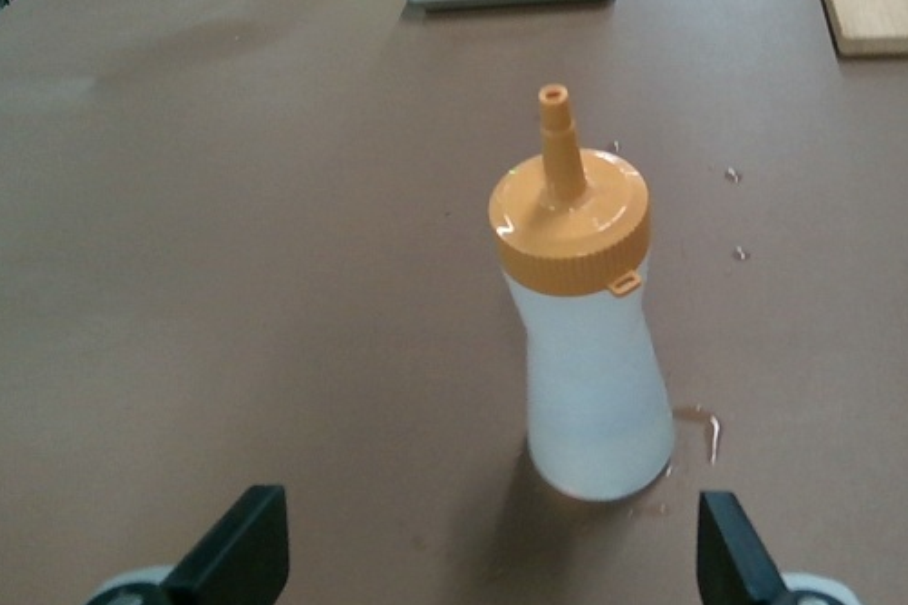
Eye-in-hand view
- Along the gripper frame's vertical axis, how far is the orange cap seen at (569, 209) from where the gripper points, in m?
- up 0.065 metres
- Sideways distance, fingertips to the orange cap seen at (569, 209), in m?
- right 0.019 metres
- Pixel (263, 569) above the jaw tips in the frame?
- no
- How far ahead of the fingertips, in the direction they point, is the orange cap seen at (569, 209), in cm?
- 6.7 centimetres
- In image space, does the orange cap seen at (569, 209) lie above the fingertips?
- yes
